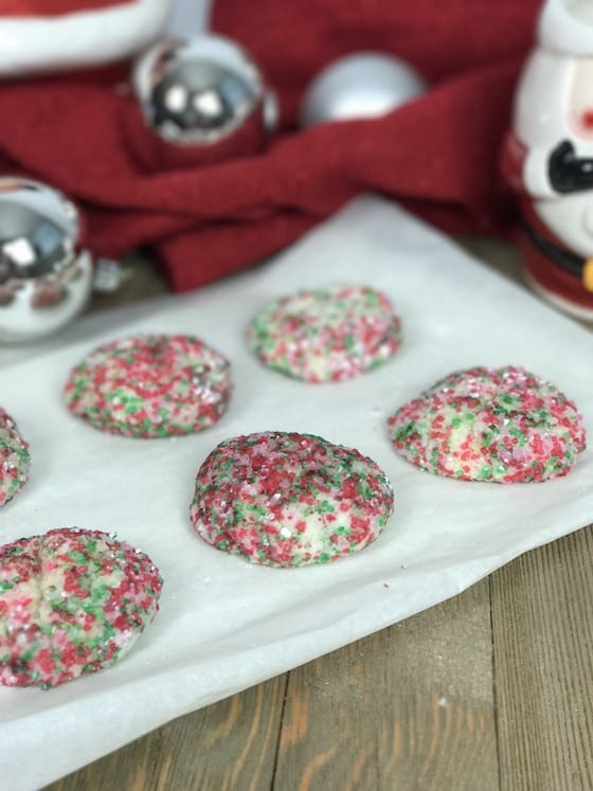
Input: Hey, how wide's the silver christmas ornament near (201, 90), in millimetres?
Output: The span of the silver christmas ornament near (201, 90) from edge to edge is 51 millimetres.
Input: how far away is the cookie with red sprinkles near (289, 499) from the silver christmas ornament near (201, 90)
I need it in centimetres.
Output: The direct distance between the silver christmas ornament near (201, 90) and the cookie with red sprinkles near (289, 499) works out to 18.7 centimetres.
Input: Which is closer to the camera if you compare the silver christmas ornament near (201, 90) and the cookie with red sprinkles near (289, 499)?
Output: The nearer to the camera, of the silver christmas ornament near (201, 90) and the cookie with red sprinkles near (289, 499), is the cookie with red sprinkles.
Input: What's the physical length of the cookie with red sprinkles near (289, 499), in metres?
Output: The estimate for the length of the cookie with red sprinkles near (289, 499) is 0.054 metres.
